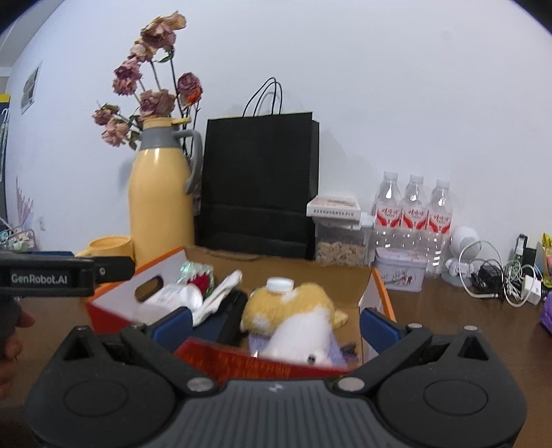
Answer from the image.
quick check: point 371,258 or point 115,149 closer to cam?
point 371,258
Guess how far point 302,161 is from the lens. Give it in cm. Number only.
48
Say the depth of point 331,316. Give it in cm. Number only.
25
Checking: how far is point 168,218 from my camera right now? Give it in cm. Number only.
46
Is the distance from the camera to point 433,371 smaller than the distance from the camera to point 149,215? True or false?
true
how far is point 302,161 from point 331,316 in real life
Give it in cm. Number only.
33
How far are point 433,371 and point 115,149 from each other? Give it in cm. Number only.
104
